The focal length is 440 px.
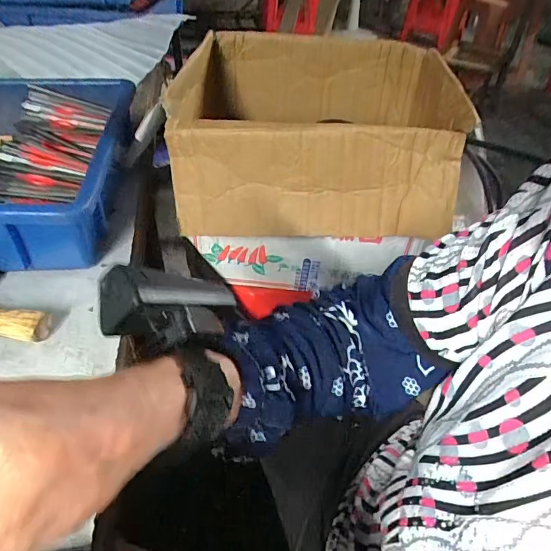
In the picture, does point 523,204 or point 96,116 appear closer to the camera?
point 523,204

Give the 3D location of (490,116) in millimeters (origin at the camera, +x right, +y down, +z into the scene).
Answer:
(1248, -922, 2550)

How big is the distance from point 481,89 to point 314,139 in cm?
231.8

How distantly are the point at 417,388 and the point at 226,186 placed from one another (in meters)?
0.265

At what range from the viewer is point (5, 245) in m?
0.363

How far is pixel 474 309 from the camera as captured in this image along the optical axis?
23.7cm

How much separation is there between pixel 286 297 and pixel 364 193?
19.8 centimetres

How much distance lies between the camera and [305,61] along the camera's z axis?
0.611 m

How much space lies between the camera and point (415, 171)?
41.5 cm

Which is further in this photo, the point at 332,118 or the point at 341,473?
the point at 332,118

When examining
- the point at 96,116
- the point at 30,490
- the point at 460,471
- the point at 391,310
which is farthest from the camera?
the point at 96,116

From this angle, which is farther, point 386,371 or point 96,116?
point 96,116

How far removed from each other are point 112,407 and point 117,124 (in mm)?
456

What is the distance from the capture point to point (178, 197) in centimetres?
45.4

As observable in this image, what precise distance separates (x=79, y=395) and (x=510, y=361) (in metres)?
0.198

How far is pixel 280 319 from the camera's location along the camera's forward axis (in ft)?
0.946

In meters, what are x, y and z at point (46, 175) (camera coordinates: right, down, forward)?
(-0.235, -0.103, 0.451)

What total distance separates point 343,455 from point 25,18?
0.862 meters

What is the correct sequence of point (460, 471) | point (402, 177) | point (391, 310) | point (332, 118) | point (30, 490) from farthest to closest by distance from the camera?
point (332, 118)
point (402, 177)
point (391, 310)
point (460, 471)
point (30, 490)

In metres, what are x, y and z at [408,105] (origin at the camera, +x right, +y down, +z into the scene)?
(0.190, -0.242, 0.626)

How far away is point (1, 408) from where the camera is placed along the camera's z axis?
0.135 m

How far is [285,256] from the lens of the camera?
54.0cm

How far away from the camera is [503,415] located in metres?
0.211
